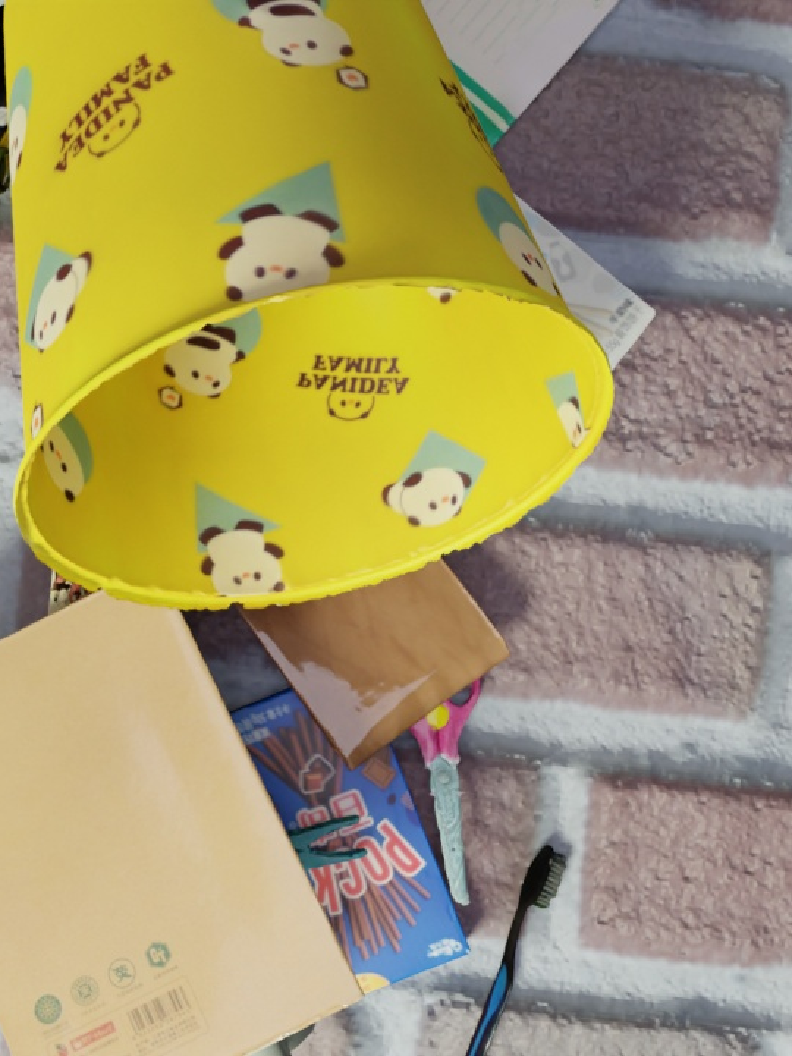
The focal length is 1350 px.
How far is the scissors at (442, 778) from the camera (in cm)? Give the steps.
Opposite edges: (474, 681), (460, 906)
Actual size parallel to the image plane ~ 11.3 cm
Size in pixels = sqrt((474 - 460)**2 + (906 - 681)**2) = 225 px
Distance = focal length * actual size / size in pixels = 1350 * 11.3 / 225 = 67.8 cm
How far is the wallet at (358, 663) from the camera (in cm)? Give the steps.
Opposite edges: (295, 691), (456, 576)
Actual size parallel to the image plane ~ 9.8 cm
Size in pixels = sqrt((456 - 295)**2 + (691 - 576)**2) = 198 px
Distance = focal length * actual size / size in pixels = 1350 * 9.8 / 198 = 66.8 cm
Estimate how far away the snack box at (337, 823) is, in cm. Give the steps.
Opposite edges: (290, 691), (424, 972)
Actual size parallel to the image plane ~ 15.7 cm
Size in pixels = sqrt((424 - 290)**2 + (972 - 691)**2) = 311 px
Distance = focal length * actual size / size in pixels = 1350 * 15.7 / 311 = 68.2 cm
